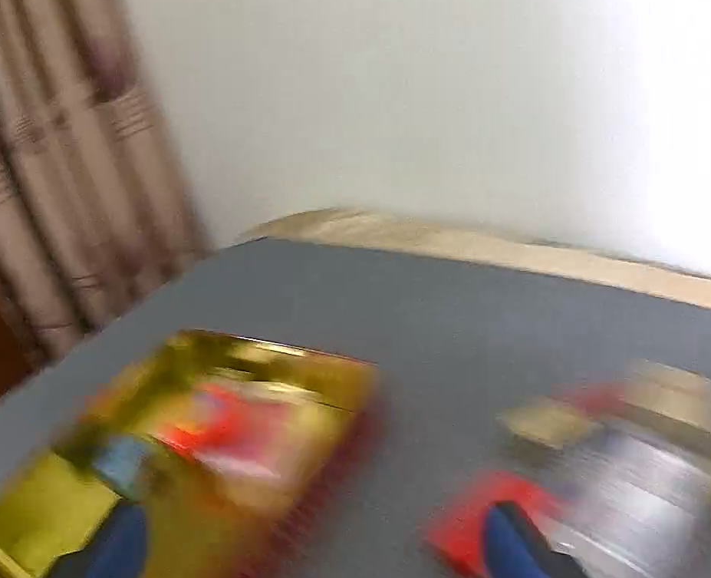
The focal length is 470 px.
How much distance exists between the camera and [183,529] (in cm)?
22.7

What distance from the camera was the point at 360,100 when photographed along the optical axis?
0.54 m

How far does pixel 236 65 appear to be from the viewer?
62.0 centimetres

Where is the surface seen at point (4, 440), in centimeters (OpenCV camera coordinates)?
(-31.6, 12.2, 32.2)

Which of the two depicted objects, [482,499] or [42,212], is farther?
[42,212]

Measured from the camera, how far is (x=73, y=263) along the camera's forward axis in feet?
2.43

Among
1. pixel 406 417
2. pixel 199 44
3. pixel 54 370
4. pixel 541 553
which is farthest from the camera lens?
pixel 199 44

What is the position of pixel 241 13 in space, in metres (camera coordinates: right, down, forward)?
(-0.144, -0.391, 0.562)

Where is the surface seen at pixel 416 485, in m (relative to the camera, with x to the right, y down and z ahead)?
(0.034, 0.104, 0.235)

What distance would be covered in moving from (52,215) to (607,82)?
32.57 inches

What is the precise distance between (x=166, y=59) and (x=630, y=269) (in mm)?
749

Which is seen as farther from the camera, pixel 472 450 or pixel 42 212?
pixel 42 212

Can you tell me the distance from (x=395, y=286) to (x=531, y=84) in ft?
0.79

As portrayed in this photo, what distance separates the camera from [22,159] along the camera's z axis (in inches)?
25.30

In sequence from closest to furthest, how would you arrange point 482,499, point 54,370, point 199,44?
1. point 482,499
2. point 54,370
3. point 199,44

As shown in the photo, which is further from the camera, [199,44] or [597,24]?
[199,44]

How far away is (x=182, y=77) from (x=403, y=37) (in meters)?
0.42

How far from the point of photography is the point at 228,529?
0.22 m

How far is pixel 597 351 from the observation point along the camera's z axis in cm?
29.3

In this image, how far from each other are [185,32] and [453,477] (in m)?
0.73

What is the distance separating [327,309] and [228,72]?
44.0 centimetres

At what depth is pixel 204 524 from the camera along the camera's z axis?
229 millimetres

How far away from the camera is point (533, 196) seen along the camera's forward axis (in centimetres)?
46.4
